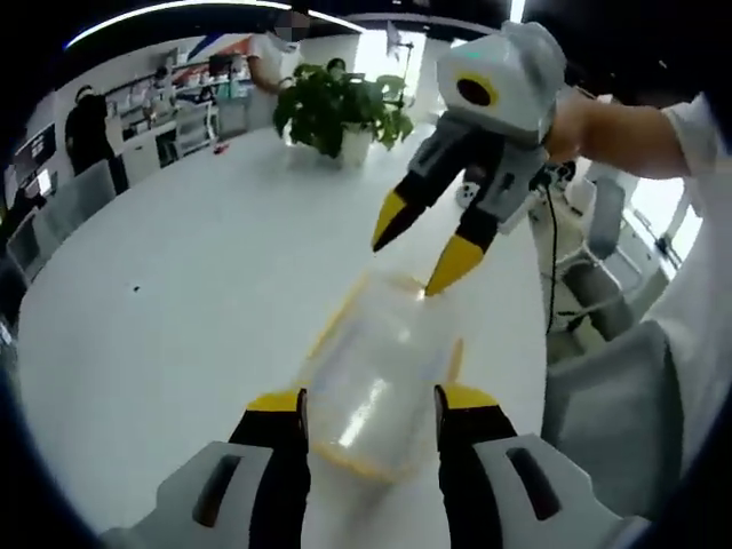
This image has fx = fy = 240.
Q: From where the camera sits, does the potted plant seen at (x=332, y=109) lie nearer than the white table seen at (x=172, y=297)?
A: no
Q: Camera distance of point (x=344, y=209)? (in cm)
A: Somewhere near 45.4 centimetres.
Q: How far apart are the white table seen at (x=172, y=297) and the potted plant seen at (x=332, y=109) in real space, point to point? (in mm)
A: That's roughly 491 millimetres.
